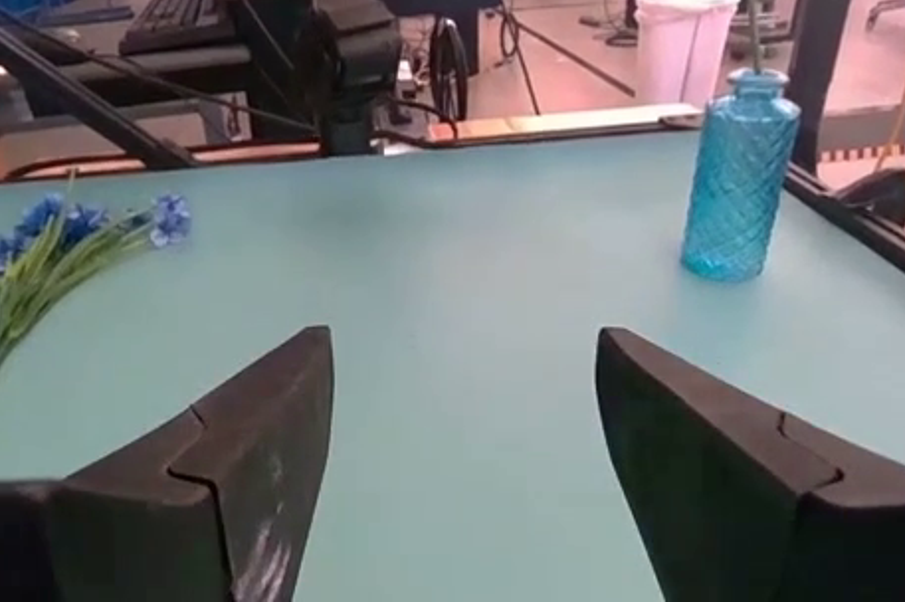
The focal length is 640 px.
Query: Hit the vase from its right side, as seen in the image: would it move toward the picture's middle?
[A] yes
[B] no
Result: A
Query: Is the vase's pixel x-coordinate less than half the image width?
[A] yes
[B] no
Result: B
